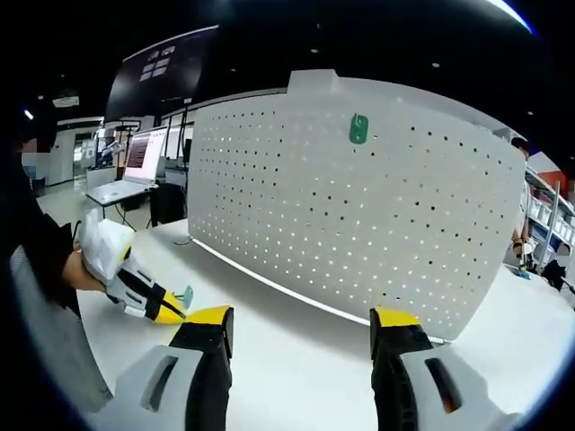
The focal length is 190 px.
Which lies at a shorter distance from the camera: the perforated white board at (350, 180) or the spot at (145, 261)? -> The perforated white board at (350, 180)
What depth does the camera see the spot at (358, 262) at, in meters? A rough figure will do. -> Around 0.29 meters
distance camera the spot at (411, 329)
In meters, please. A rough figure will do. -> Around 0.07 meters
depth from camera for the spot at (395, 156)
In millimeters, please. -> Around 229 millimeters
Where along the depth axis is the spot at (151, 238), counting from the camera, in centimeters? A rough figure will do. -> Around 44 centimeters
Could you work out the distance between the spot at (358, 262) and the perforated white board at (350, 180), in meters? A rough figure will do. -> Around 0.13 meters
